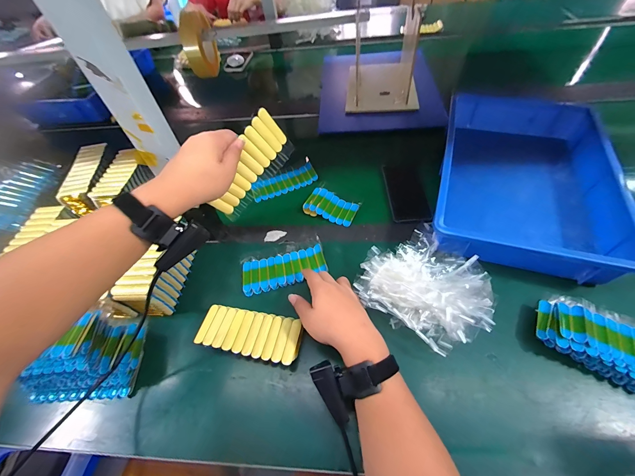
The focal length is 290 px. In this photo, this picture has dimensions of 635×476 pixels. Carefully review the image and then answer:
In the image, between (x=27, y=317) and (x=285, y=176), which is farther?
(x=285, y=176)

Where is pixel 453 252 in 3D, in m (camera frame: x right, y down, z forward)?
(0.227, 0.024, 0.483)

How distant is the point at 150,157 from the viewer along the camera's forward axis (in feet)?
1.401

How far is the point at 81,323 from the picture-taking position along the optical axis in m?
0.421

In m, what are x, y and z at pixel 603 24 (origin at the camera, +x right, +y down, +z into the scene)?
(1.035, -0.774, 1.043)

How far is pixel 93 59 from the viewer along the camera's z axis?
0.329m

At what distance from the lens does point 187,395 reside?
0.424 metres

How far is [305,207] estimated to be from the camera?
601mm

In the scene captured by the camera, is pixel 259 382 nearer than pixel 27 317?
No

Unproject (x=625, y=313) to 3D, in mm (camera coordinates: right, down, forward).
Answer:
(454, 112, 425)

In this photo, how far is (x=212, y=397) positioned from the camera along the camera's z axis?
1.367 feet

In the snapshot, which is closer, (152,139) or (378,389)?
(378,389)

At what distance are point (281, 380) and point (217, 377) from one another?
9.9 cm

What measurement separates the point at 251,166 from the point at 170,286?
265 mm

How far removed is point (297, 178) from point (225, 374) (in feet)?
1.449

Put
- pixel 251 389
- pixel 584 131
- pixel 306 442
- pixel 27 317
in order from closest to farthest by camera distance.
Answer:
pixel 27 317 → pixel 306 442 → pixel 251 389 → pixel 584 131

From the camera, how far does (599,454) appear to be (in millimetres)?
354

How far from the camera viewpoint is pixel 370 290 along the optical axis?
44.5 centimetres

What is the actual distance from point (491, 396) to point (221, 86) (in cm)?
203.0

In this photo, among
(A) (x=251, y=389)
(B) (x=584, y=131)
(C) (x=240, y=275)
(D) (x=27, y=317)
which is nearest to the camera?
(D) (x=27, y=317)

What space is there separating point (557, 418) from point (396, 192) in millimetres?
433

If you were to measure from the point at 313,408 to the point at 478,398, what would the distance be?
0.740 ft

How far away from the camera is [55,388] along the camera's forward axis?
0.419 m
